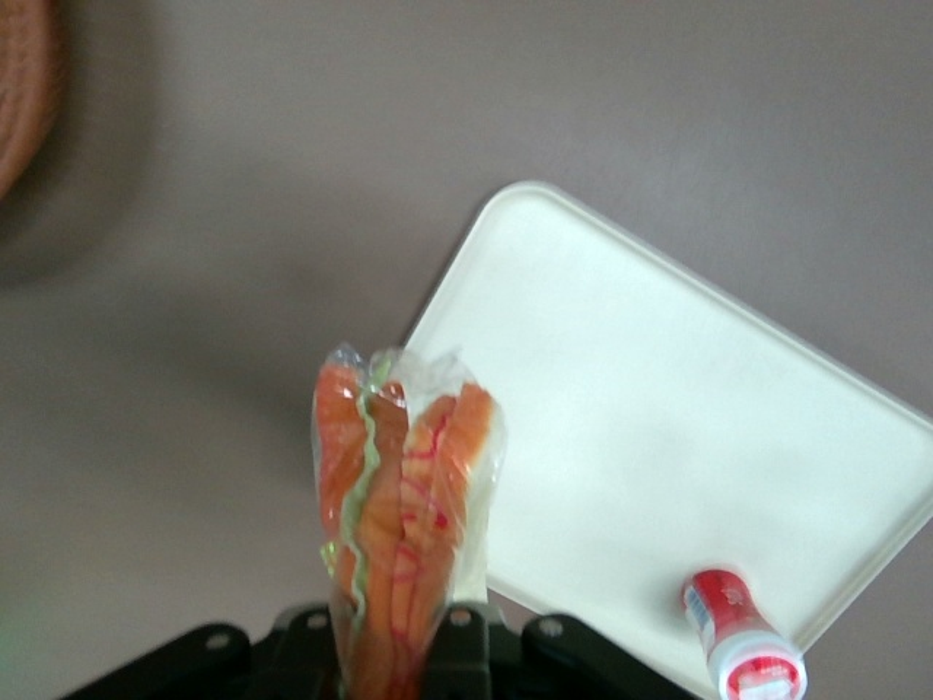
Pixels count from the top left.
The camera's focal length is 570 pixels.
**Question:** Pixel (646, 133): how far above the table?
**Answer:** 0.0 centimeters

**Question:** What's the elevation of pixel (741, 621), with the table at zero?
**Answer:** 5.1 centimeters

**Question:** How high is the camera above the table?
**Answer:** 37.0 centimeters

